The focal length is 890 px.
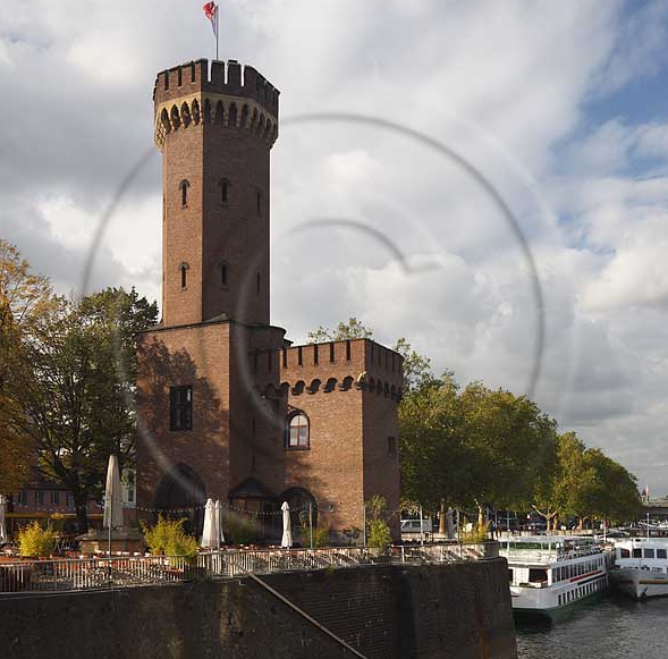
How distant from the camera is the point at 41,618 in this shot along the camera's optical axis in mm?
21256

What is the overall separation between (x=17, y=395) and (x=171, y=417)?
8.60 metres

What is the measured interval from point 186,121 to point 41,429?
67.5 ft

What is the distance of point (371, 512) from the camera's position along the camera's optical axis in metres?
47.7

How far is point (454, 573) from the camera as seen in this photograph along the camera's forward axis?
127 feet

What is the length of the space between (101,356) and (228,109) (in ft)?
55.9

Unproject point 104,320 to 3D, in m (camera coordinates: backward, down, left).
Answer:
(-57.74, -0.58, 14.98)

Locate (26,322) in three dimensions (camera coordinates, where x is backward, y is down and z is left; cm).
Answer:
(-4773, -35, 1662)

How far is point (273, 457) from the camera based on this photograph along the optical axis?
5034cm

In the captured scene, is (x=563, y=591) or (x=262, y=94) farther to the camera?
(x=563, y=591)

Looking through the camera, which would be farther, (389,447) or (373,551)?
(389,447)

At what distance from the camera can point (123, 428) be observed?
55907 mm

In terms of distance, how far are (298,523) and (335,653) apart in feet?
60.6

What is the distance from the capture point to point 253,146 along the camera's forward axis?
55.2m

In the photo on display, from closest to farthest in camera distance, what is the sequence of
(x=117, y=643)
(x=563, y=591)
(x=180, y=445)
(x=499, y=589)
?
(x=117, y=643)
(x=499, y=589)
(x=180, y=445)
(x=563, y=591)

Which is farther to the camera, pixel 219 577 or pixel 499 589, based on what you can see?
pixel 499 589

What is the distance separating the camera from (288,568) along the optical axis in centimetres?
2988

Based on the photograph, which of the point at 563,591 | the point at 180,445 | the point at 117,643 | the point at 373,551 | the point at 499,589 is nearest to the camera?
the point at 117,643

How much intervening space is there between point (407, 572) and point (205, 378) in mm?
19840

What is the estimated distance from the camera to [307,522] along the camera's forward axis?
158 feet

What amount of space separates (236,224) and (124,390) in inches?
495

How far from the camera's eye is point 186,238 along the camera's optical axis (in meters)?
53.1

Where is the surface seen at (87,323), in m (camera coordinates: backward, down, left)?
(-56.30, -0.35, 15.70)
